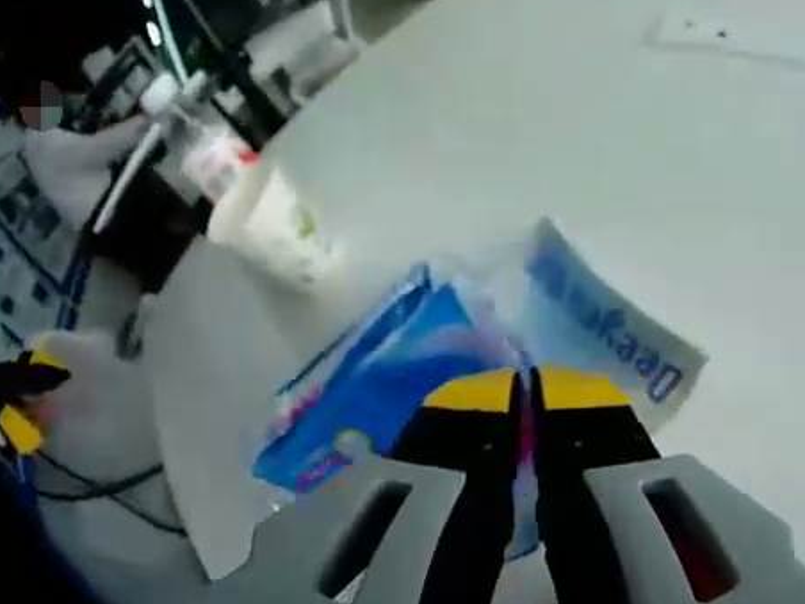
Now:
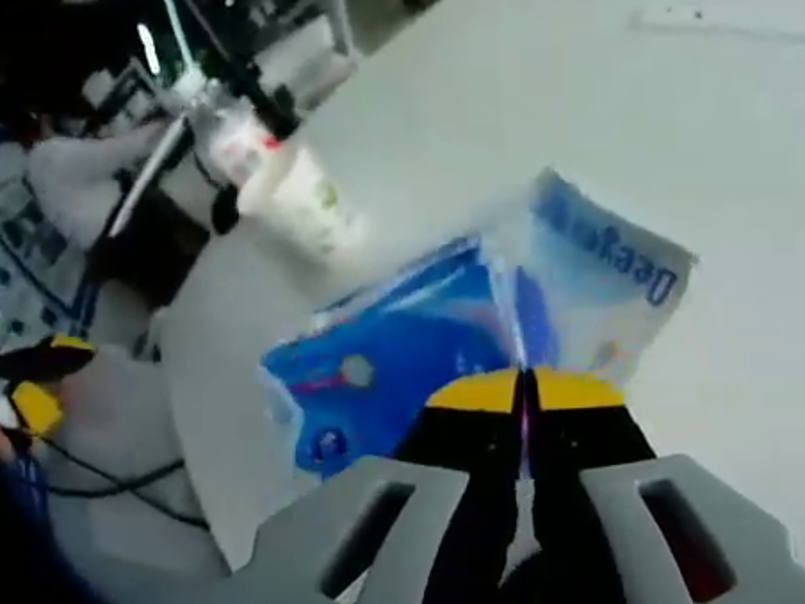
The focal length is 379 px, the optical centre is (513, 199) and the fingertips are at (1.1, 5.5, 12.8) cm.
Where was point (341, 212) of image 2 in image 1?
[318, 242]
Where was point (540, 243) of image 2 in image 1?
[532, 308]
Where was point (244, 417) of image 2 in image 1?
[225, 439]
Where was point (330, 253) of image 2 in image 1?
[309, 282]
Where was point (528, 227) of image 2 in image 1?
[521, 287]
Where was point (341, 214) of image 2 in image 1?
[319, 244]
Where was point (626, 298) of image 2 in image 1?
[625, 379]
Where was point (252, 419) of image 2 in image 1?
[232, 442]
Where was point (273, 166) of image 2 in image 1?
[247, 185]
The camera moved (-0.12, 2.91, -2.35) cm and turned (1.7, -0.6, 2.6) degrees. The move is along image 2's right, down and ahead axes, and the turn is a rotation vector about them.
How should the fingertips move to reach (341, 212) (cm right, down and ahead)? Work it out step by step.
Match in image 1: (318, 242)
Lens distortion: large, but it has little effect on this depth
Corrected for the turn = (318, 242) rotated by (-1.7, 0.6, -2.6) degrees = (325, 262)
Parallax in y = 262 − 212 = 50 px
Pixels from centre = 262 − 199 = 63 px
Depth = (focal length × move down − pixels from centre × move ahead) ÷ parallax = (379 × 2.91 − 63 × (-2.35)) ÷ 50 = (1102.89 − (-148.05)) ÷ 50 = 1250.94 ÷ 50 = 25.0 cm
Right of the camera ≈ -12.3 cm
Down from the camera ≈ 1.0 cm
From the fingertips = (right, down, depth) − fingertips = (-12.3, 1.0, 25.0) − (1.1, 5.5, 12.8) = (-13.4, -4.5, 12.2) cm
Would closing now pinch that exact spot? no
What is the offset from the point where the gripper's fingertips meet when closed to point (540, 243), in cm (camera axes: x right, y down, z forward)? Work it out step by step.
Match in image 1: (532, 308)
Lens distortion: small
Corrected for the turn = (532, 308) rotated by (-1.7, 0.6, -2.6) degrees = (541, 319)
Parallax in y = 319 − 243 = 76 px
Pixels from centre = 319 − 199 = 120 px
Depth = (focal length × move down − pixels from centre × move ahead) ÷ parallax = (379 × 2.91 − 120 × (-2.35)) ÷ 76 = (1102.89 − (-282)) ÷ 76 = 1384.89 ÷ 76 = 18.2 cm
Right of the camera = (x − centre x) × depth ÷ focal length = (540 − 513) × 18.2 ÷ 379 = 1.3 cm
Down from the camera = (y − centre y) × depth ÷ focal length = (243 − 199) × 18.2 ÷ 379 = 2.1 cm
From the fingertips = (right, down, depth) − fingertips = (1.3, 2.1, 18.2) − (1.1, 5.5, 12.8) = (0.2, -3.4, 5.4) cm
Would closing now pinch that exact spot? no
